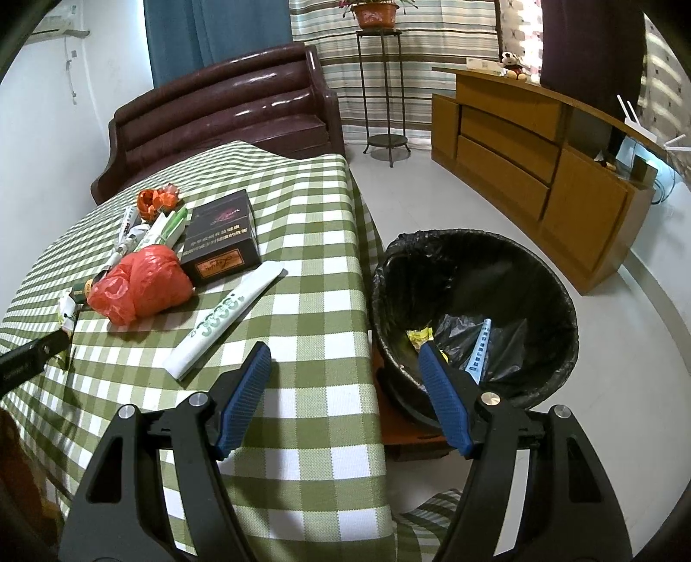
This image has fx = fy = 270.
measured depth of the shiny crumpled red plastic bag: 13 cm
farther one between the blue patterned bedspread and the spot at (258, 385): blue patterned bedspread not found
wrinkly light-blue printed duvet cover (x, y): no wrinkly light-blue printed duvet cover in view
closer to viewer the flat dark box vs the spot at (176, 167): the flat dark box
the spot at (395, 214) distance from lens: 124 cm
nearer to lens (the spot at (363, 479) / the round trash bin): the spot at (363, 479)
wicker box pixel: not in the image
